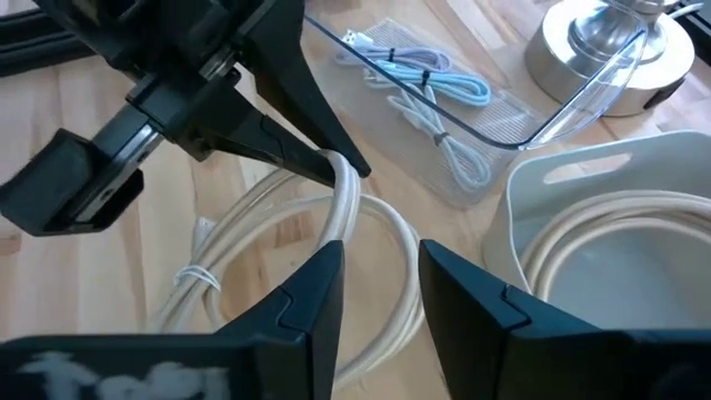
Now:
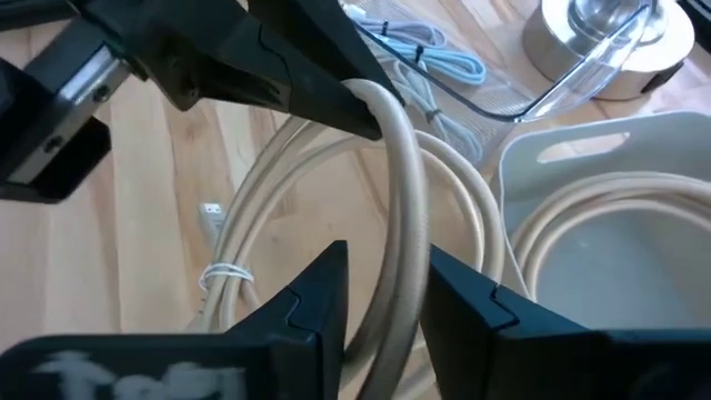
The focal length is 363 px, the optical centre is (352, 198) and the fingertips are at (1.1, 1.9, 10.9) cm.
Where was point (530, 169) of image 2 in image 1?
[537, 190]
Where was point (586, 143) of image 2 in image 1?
[590, 163]
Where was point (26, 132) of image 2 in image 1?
[89, 187]
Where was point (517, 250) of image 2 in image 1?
[527, 269]
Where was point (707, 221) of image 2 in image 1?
[709, 236]
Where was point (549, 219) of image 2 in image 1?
[557, 238]
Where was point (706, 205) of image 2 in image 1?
[708, 220]
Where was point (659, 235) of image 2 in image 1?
[665, 252]
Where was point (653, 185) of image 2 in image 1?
[657, 203]
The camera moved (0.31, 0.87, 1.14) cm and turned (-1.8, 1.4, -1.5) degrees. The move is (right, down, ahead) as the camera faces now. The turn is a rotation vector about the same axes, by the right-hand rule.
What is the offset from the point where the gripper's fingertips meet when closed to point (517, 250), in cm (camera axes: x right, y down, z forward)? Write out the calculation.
In image 1: (527, 269)
Lens distortion: small
With the camera's turn undone = (527, 269) rotated by (1.8, -1.4, 1.5) degrees = (513, 261)
Disparity in y = 261 − 250 = 11 px
Pixels from centre = 261 − 198 = 63 px
Depth = (focal length × move down − pixels from centre × move ahead) ÷ disparity = (363 × 0.87 − 63 × 1.14) ÷ 11 = (315.81 − 71.82) ÷ 11 = 243.99 ÷ 11 = 22.2 cm
Right of the camera = (x − centre x) × depth ÷ focal length = (517 − 352) × 22.2 ÷ 363 = 10.1 cm
Down from the camera = (y − centre y) × depth ÷ focal length = (250 − 198) × 22.2 ÷ 363 = 3.2 cm
Offset = (right, down, depth) − fingertips = (10.1, 3.2, 22.2) − (1.1, 1.9, 10.9) = (9.0, 1.3, 11.3) cm
Between the fingers? no
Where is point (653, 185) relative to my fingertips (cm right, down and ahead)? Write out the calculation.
In image 1: (657, 203)
Lens distortion: small, but the parallax is too slight for a reliable depth
Estimated depth ≈ 19.9 cm
Right of the camera ≈ 16.8 cm
Down from the camera ≈ -0.8 cm
Offset = (right, down, depth) − fingertips = (16.8, -0.8, 19.9) − (1.1, 1.9, 10.9) = (15.7, -2.7, 9.0) cm
Between the fingers? no
